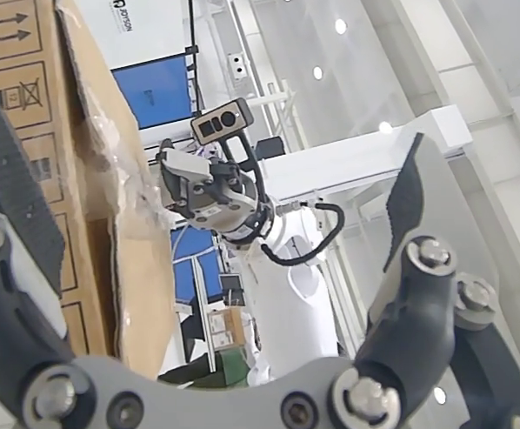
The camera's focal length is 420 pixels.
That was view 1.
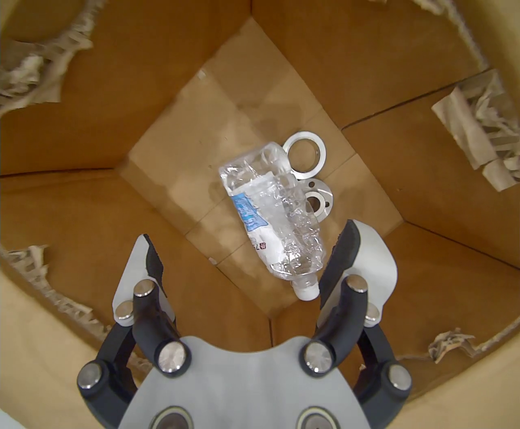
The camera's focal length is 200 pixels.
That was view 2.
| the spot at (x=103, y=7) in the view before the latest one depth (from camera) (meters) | 2.6 |
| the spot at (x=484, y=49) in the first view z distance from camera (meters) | 7.4 |
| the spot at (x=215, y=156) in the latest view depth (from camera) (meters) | 0.2 |
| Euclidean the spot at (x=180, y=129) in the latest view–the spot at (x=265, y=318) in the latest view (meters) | 0.3 |
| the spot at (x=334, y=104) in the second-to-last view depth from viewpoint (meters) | 9.2 |
